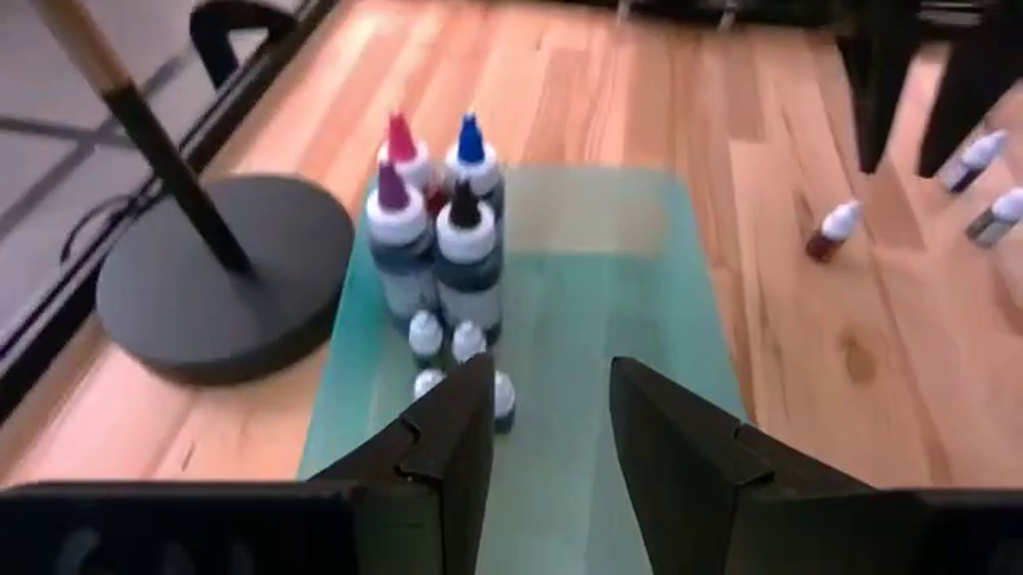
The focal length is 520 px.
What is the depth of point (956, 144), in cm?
25.4
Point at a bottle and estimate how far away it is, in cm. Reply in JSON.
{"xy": [836, 229], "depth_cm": 33.3}
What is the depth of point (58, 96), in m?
2.02
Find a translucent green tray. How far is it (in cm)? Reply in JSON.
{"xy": [609, 296], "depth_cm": 33.8}
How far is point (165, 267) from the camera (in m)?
0.31
